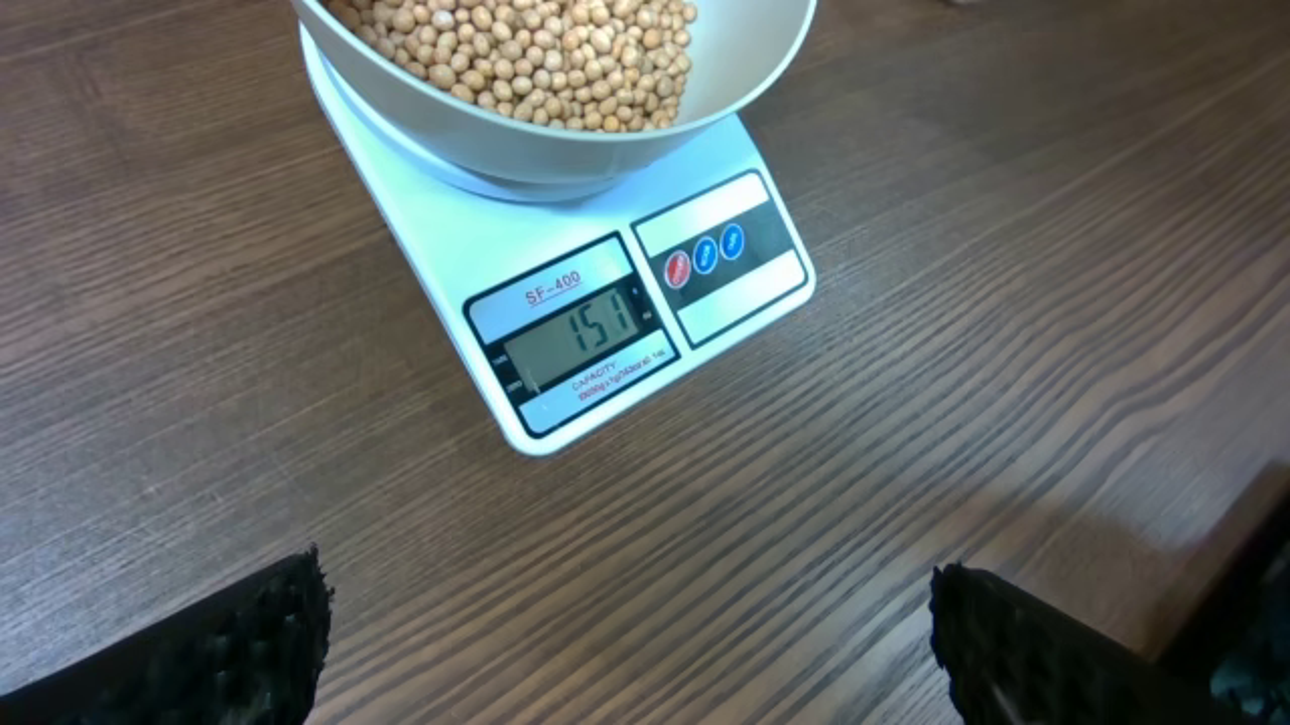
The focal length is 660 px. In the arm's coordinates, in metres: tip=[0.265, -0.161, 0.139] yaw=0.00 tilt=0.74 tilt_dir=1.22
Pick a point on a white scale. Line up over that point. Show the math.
White scale: at (597, 291)
Spot straight below the gripper: (517, 547)
Offset right in the image ≈ 0.023 m
Offset up in the image ≈ 0.094 m
Image right, in the arm's axes = (cos(yaw), sin(yaw)) = (cos(0.00), sin(0.00)) = (1.000, 0.000)
Image up, in the arm's axes = (-sin(yaw), cos(yaw)) = (0.000, 1.000)
Move = offset right × image right + offset up × image up = 0.023 × (1.000, 0.000) + 0.094 × (0.000, 1.000) = (0.023, 0.094) m
New position = tip + move = (0.265, -0.161) + (0.023, 0.094) = (0.288, -0.067) m
Length of the move = √(0.023² + 0.094²) = 0.097 m
Already lined up (within 0.02 m)? 0.097 ≥ 0.02, so no
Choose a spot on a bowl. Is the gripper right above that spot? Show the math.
Bowl: at (746, 31)
Spot straight below the gripper: (517, 547)
Offset right in the image ≈ 0.062 m
Offset up in the image ≈ 0.176 m
Image right, in the arm's axes = (cos(yaw), sin(yaw)) = (cos(0.00), sin(0.00)) = (1.000, 0.000)
Image up, in the arm's axes = (-sin(yaw), cos(yaw)) = (0.000, 1.000)
Move = offset right × image right + offset up × image up = 0.062 × (1.000, 0.000) + 0.176 × (0.000, 1.000) = (0.062, 0.176) m
New position = tip + move = (0.265, -0.161) + (0.062, 0.176) = (0.327, 0.015) m
Length of the move = √(0.062² + 0.176²) = 0.187 m
Lined up (within 0.02 m)? 0.187 ≥ 0.02, so no
